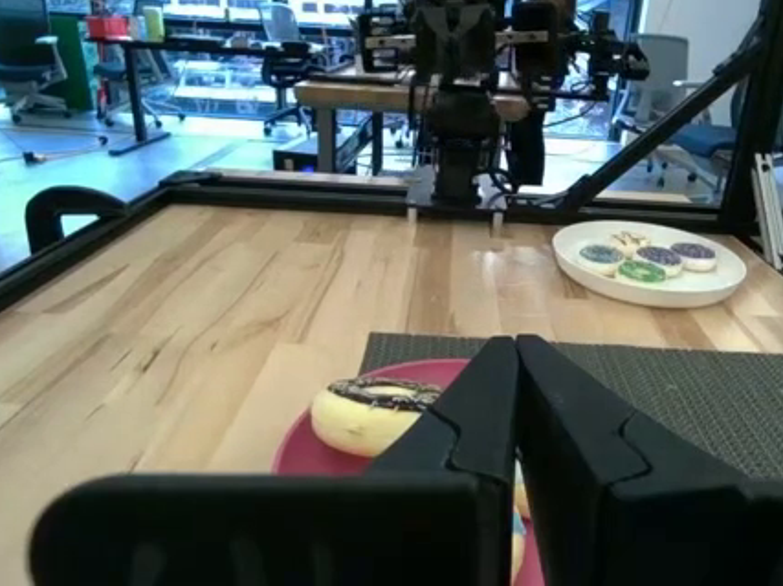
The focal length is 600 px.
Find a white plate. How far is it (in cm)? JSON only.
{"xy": [694, 290], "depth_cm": 57.1}
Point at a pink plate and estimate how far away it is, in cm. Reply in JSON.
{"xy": [307, 456], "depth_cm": 31.1}
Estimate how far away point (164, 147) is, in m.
3.976
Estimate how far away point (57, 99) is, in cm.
413.8
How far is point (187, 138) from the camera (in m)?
4.211
